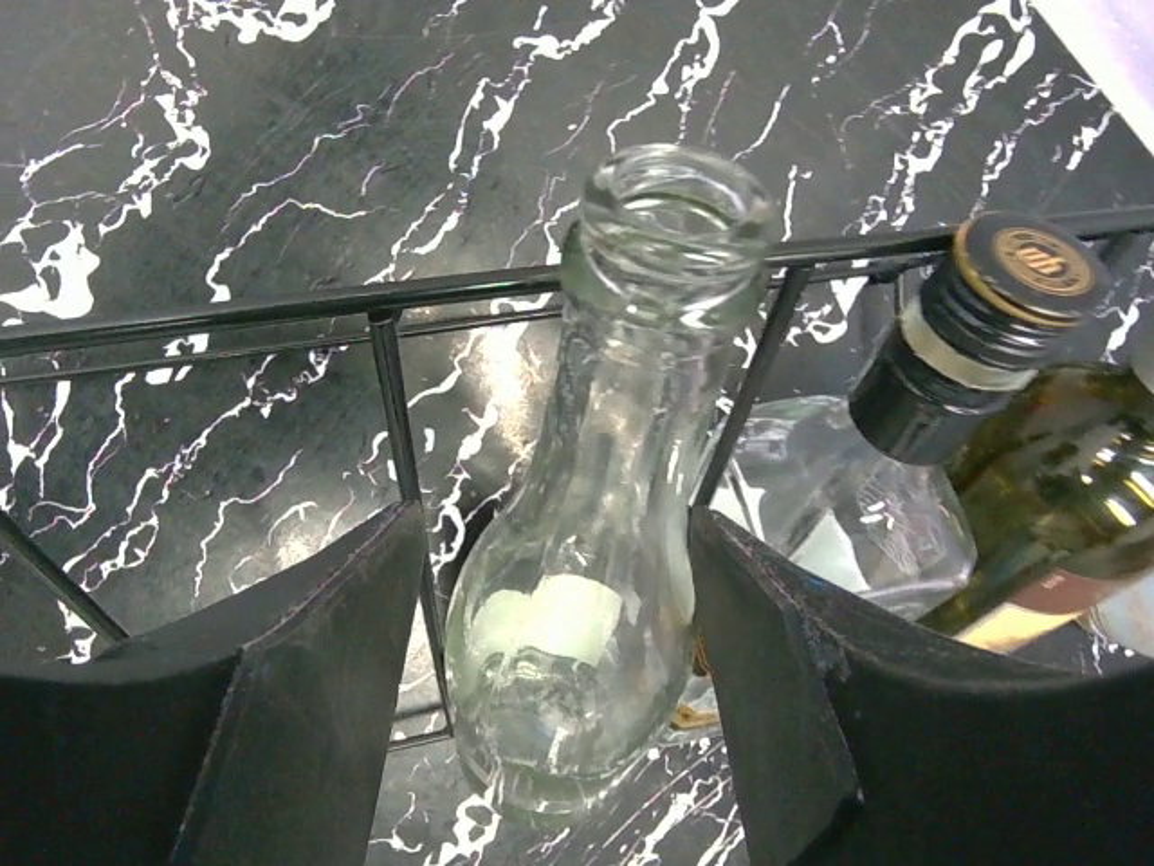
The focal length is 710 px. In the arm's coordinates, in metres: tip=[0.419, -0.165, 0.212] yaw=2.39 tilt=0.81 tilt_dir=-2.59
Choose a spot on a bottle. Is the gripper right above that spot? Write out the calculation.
Bottle: at (570, 608)
Spot straight below the gripper: (545, 517)
Gap right in the picture ≈ 0.010 m
Gap up in the picture ≈ -0.027 m
Picture right, in the arm's axes = (cos(yaw), sin(yaw)) = (cos(2.39), sin(2.39)) = (-0.731, 0.683)
Picture up, in the arm's axes = (-sin(yaw), cos(yaw)) = (-0.683, -0.731)
Move = gap right × picture right + gap up × picture up = 0.010 × (-0.731, 0.683) + (-0.027) × (-0.683, -0.731) = (0.011, 0.027) m
New position = tip + move = (0.419, -0.165) + (0.011, 0.027) = (0.430, -0.138) m
Length of the move = √(0.011² + 0.027²) = 0.029 m
Lined up (within 0.02 m)? 0.029 ≥ 0.02, so no
